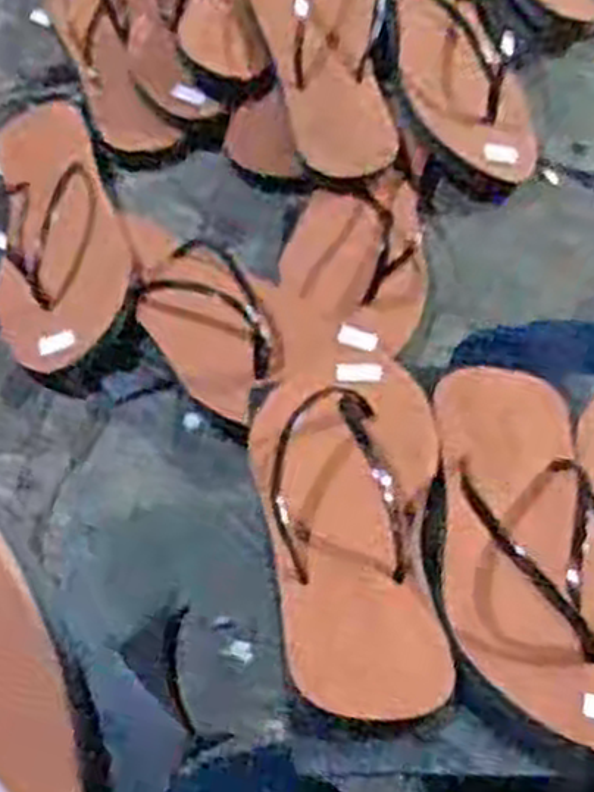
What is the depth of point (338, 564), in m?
0.52
